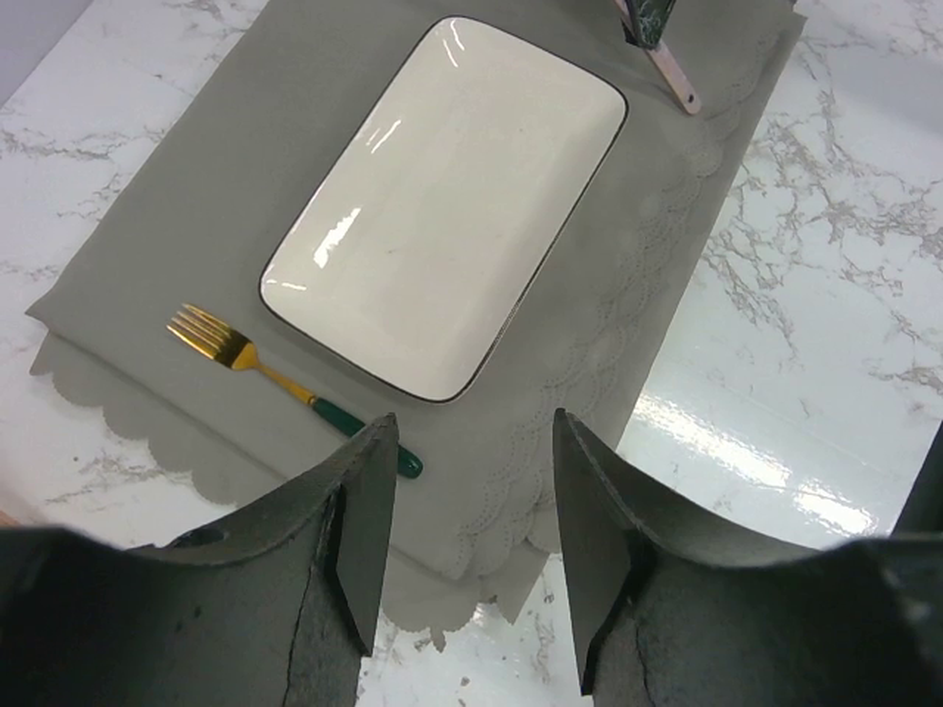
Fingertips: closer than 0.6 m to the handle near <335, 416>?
Yes.

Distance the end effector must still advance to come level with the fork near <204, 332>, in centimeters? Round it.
The approach-axis offset between the TCP and the fork near <204, 332> is 18 cm.

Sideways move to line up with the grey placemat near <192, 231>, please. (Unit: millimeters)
The TCP must translate sideways to align with the grey placemat near <192, 231>, by 201 mm to the left.

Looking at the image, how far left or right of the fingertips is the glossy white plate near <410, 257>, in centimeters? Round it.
For the fingers to line up with the glossy white plate near <410, 257>, the hand should shift 4 cm to the left.

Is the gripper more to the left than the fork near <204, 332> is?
No.

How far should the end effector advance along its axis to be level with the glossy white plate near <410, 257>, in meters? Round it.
Looking down the gripper's axis, the fingertips are behind the glossy white plate near <410, 257> by 0.22 m.

